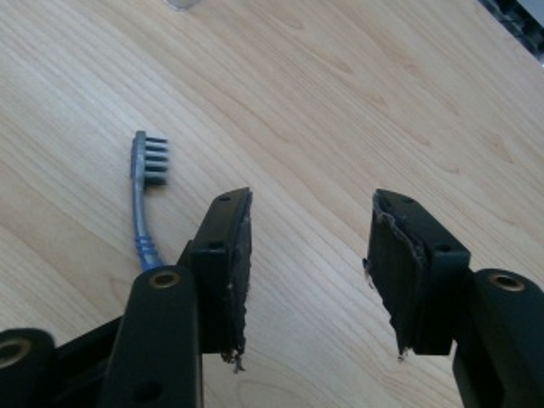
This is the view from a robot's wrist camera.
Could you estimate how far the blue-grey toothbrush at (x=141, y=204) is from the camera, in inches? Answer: Maybe 7.1 in.
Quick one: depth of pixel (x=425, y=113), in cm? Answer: Its depth is about 30.3 cm.
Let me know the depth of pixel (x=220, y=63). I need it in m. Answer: Approximately 0.235 m.
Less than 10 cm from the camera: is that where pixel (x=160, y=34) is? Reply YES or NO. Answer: NO
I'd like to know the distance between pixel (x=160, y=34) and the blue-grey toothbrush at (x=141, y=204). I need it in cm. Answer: About 11.3 cm.
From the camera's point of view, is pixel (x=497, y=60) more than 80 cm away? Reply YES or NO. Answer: NO
